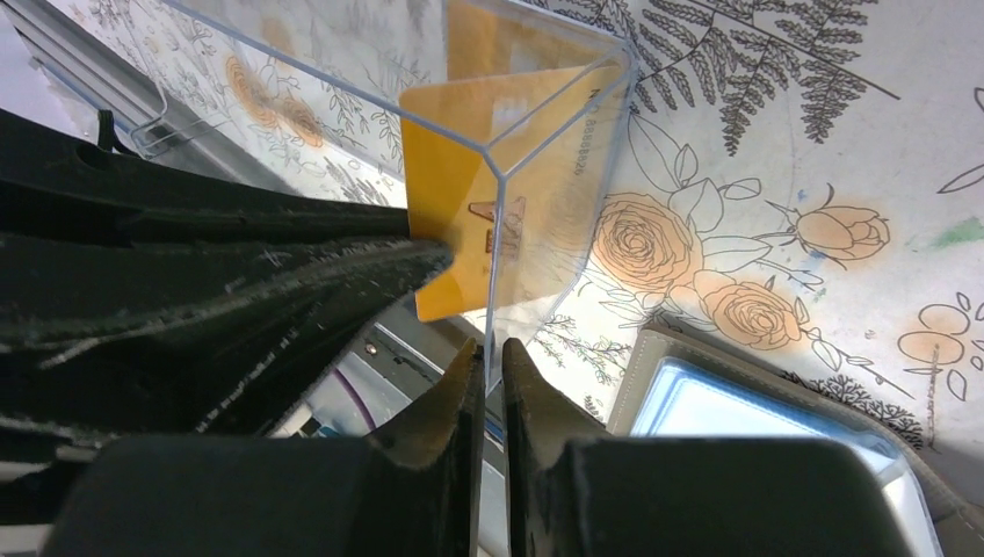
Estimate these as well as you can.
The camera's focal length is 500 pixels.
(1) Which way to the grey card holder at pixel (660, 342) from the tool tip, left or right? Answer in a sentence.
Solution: To reach the grey card holder, the hand has to go right.
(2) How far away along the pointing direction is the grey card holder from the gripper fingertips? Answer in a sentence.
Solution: In the gripper's forward direction, the gap from the tips to the grey card holder measures 2.2 centimetres.
